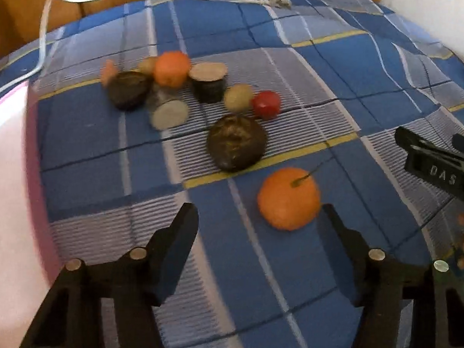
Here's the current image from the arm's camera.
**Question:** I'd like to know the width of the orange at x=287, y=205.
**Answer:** Close to 0.038 metres.

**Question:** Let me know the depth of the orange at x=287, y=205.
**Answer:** Its depth is about 0.132 metres.

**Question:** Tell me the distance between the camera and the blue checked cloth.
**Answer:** Close to 0.117 metres.

